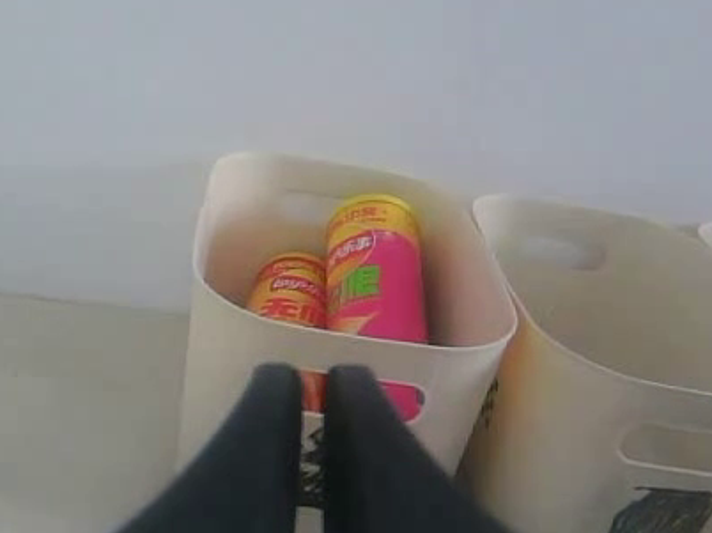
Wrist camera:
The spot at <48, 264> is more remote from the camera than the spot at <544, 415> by 184 mm.
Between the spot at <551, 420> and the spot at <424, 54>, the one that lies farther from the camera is the spot at <424, 54>.
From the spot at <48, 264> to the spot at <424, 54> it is 320 mm.
